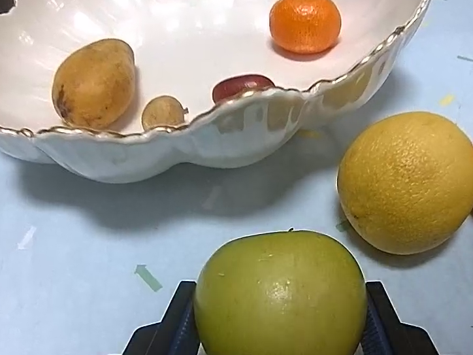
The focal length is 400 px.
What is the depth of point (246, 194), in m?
0.183
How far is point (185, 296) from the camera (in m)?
0.104
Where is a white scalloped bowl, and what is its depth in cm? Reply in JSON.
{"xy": [128, 157], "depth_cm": 13.1}
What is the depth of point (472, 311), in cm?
14.0
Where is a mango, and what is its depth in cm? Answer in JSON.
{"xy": [93, 83], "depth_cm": 17.8}
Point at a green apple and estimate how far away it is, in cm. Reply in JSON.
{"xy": [279, 312], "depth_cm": 8.8}
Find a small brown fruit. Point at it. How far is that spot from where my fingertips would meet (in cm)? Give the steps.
Where the fingertips would meet: at (278, 293), depth: about 13.1 cm
Small brown fruit: at (162, 112), depth: about 18.2 cm
Ahead = object depth - fingertip depth = 18.2 - 13.1 = 5.1 cm
Right of the fingertips: about -5.5 cm
Down from the fingertips: about -7.1 cm
Distance = sqrt(ahead^2 + right^2 + down^2) = sqrt(5.1^2 + (-5.5)^2 + (-7.1)^2) = 10.3 cm
